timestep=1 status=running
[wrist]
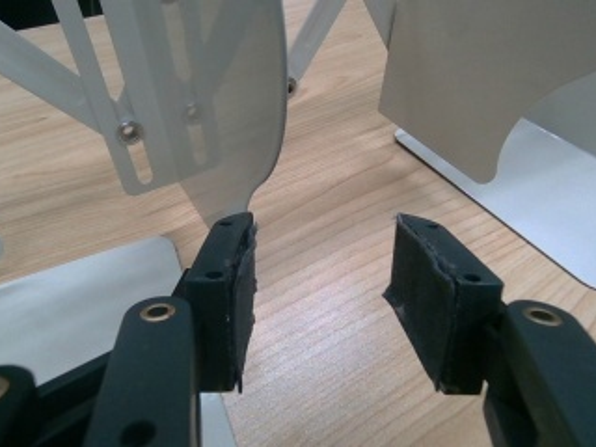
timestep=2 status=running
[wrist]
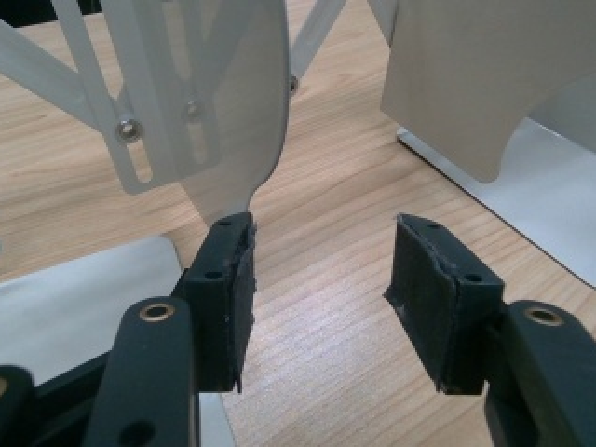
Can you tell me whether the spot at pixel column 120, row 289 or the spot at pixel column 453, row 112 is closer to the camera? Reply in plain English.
Closer: the spot at pixel column 120, row 289

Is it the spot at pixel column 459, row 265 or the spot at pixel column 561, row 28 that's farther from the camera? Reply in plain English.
The spot at pixel column 561, row 28 is deeper.

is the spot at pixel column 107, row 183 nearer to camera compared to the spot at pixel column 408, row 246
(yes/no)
No

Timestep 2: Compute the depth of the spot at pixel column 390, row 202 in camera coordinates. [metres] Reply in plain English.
Its depth is about 0.206m.

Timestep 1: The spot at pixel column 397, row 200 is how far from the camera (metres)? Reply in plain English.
Looks like 0.208m.

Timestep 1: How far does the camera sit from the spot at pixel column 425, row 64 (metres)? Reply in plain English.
About 0.198m.

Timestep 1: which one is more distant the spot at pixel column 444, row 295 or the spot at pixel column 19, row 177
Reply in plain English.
Probably the spot at pixel column 19, row 177.

